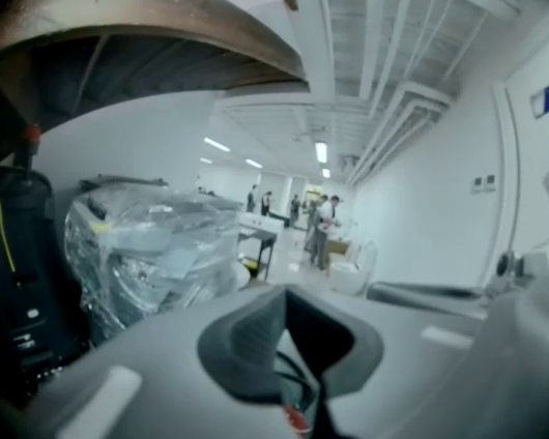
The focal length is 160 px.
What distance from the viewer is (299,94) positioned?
145.9 cm

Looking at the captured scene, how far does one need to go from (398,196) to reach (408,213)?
1.635ft

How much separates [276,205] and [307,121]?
253.3 cm

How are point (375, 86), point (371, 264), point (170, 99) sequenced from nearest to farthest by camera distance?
point (375, 86)
point (170, 99)
point (371, 264)

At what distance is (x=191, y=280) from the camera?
1.553 feet

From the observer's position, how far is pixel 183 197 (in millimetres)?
557

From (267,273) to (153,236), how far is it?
7.616ft

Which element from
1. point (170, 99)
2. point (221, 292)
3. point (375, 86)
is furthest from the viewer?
point (170, 99)

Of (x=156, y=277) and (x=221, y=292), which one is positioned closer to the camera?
(x=156, y=277)

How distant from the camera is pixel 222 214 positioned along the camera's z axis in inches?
24.26

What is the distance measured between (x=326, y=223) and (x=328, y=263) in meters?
0.876

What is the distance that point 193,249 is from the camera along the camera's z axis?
0.474 metres

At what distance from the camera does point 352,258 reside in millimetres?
2924

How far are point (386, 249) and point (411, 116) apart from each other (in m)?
1.768

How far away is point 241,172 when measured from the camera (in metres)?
4.272

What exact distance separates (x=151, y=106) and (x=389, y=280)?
319.5cm

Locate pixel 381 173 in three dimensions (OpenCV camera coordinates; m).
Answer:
(2.221, -0.940, 2.731)

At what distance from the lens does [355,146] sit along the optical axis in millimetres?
2967

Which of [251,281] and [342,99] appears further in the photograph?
[251,281]

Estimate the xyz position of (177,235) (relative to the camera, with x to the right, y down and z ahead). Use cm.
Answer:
(-28.9, 5.1, 42.9)

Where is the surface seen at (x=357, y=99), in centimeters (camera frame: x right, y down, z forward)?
(92.1, -133.2, 131.6)

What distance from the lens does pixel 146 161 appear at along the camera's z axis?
4.106 ft

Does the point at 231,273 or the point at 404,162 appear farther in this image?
the point at 404,162
